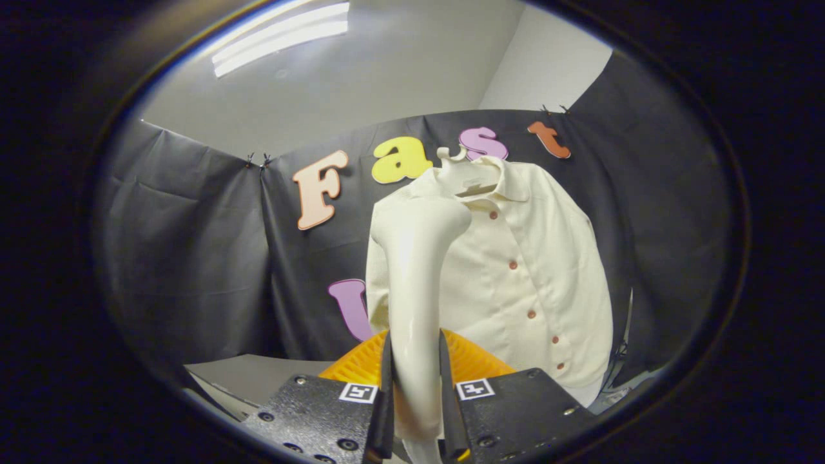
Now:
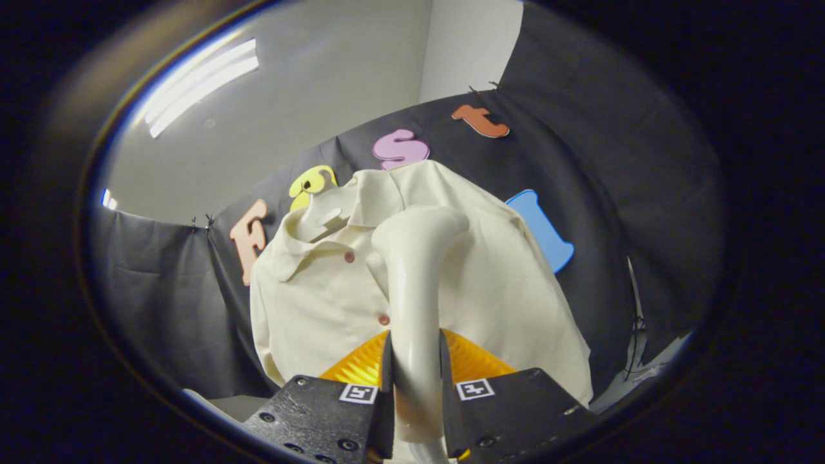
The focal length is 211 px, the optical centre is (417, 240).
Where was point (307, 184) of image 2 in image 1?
[394, 149]
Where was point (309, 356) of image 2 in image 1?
[441, 286]
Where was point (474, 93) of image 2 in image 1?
[545, 113]
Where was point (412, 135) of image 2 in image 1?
[494, 135]
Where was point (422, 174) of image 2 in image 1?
[535, 173]
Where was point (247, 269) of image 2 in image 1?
[309, 213]
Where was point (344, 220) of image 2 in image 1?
[483, 188]
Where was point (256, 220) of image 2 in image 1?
[332, 169]
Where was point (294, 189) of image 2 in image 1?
[379, 151]
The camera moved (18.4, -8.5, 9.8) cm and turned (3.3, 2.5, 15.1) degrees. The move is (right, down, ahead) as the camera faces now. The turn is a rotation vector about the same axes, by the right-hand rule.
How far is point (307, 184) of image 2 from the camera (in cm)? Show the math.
Match in image 1: (394, 149)
Lens distortion: too large to triangulate
Estimated depth ~ 68.7 cm
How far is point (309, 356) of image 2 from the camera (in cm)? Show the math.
Match in image 1: (441, 286)
Lens distortion: too large to triangulate
Estimated depth ~ 20.8 cm
